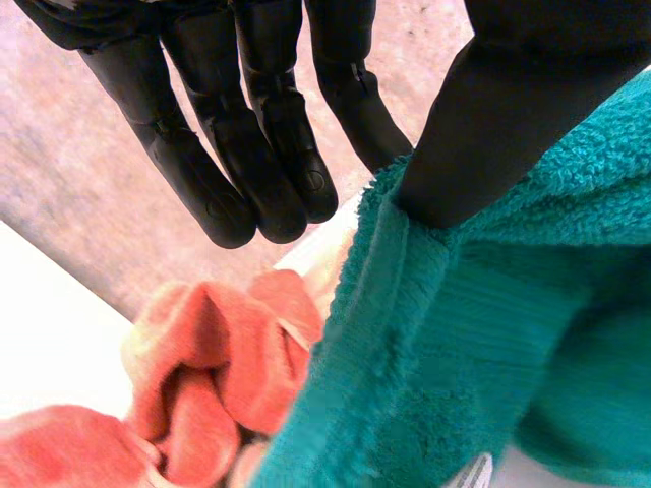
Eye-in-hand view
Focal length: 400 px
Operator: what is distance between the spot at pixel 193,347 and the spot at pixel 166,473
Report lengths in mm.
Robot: 89
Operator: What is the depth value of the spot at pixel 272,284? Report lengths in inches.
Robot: 18.3
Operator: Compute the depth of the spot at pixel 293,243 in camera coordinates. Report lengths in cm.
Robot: 71.0
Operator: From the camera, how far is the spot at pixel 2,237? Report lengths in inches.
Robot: 22.8
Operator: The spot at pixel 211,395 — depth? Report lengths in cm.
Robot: 33.5
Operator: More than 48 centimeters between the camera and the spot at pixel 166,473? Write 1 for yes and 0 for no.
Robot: 0
